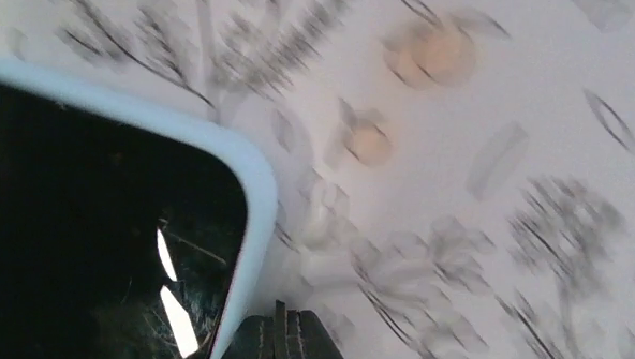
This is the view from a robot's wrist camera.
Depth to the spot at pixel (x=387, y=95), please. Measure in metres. I'd estimate 0.084m.
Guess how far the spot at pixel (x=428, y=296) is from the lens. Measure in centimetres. It's about 9.1cm away.
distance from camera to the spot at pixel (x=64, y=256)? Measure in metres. 0.096m.
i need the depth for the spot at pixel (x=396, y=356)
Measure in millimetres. Depth: 94mm.
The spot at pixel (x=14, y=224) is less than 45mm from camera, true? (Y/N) N
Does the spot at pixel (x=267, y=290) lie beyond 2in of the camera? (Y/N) Y
